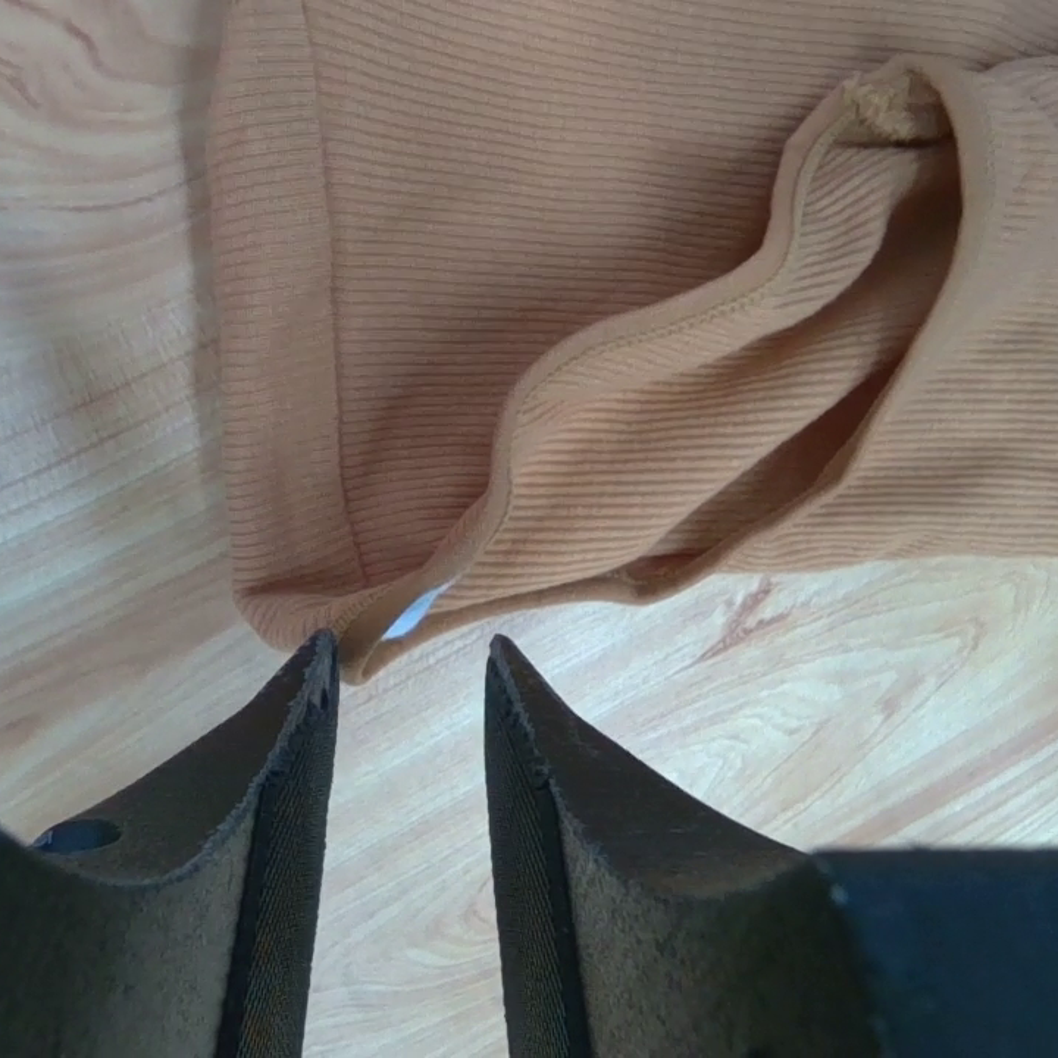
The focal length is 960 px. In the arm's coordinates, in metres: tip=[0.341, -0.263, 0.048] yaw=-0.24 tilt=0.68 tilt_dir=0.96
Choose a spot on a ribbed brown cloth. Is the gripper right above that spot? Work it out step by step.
Ribbed brown cloth: pixel (783, 196)
Going straight down, the gripper lands at: (396, 642)
Offset right in the image: about 0.072 m
Offset up in the image: about 0.073 m
Image right, in the arm's axes = (cos(yaw), sin(yaw)) = (cos(-0.24), sin(-0.24)) = (0.971, -0.238)
Image up, in the arm's axes = (-sin(yaw), cos(yaw)) = (0.238, 0.971)
Move = offset right * image right + offset up * image up = 0.072 * (0.971, -0.238) + 0.073 * (0.238, 0.971) = (0.087, 0.054) m
New position = tip + move = (0.341, -0.263) + (0.087, 0.054) = (0.428, -0.209) m
Distance to move = sqrt(0.087^2 + 0.054^2) = 0.102 m
Lined up (within 0.02 m)? 0.102 >= 0.02, so no
